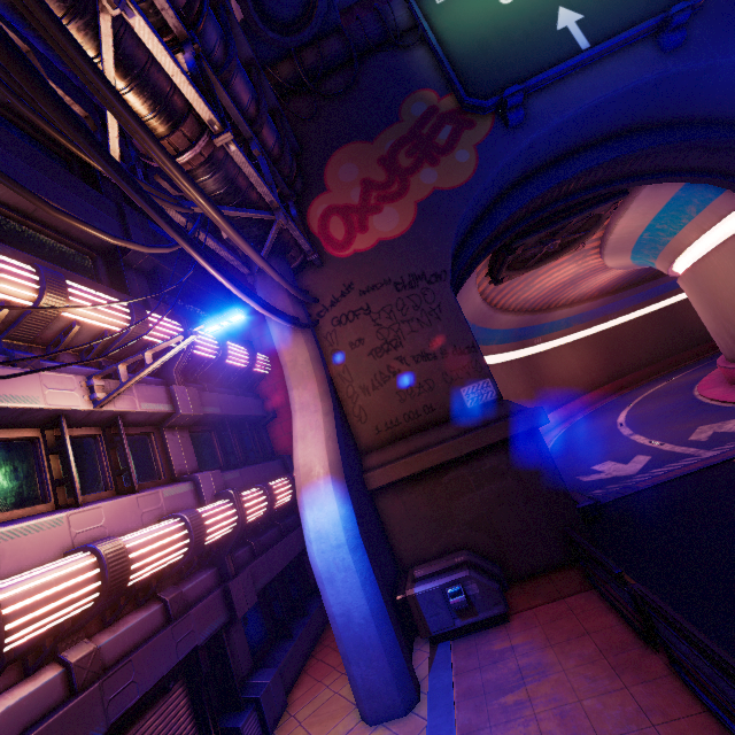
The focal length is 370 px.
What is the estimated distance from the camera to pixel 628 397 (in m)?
36.6

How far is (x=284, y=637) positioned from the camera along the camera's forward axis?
388 inches

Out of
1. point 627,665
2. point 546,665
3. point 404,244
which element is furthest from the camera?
point 404,244

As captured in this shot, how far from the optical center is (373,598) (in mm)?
7027

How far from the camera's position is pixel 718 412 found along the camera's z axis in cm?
1872

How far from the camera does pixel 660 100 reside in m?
12.4

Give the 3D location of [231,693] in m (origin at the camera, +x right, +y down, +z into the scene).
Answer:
(-2.84, 6.79, 7.67)

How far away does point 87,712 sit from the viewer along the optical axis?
4.80 m

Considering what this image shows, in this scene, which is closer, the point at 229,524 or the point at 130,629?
the point at 130,629

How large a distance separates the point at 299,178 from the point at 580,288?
119 ft

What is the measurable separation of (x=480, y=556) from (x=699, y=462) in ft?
32.8

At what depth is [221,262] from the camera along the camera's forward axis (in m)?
15.5

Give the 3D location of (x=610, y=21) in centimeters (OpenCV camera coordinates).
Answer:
(735, -1048, 1112)

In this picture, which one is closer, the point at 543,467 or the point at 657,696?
the point at 657,696

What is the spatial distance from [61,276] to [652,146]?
18.5 m

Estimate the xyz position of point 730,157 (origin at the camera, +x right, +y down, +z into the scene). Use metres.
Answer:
(13.97, -8.06, 14.12)

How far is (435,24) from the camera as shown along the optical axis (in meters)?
12.2

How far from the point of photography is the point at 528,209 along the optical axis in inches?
610

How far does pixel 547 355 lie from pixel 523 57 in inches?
1387

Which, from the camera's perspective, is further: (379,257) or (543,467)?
(379,257)

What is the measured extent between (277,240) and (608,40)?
451 inches

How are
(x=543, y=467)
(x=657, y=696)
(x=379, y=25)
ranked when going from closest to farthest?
(x=657, y=696) < (x=543, y=467) < (x=379, y=25)

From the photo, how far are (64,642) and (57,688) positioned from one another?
53 centimetres
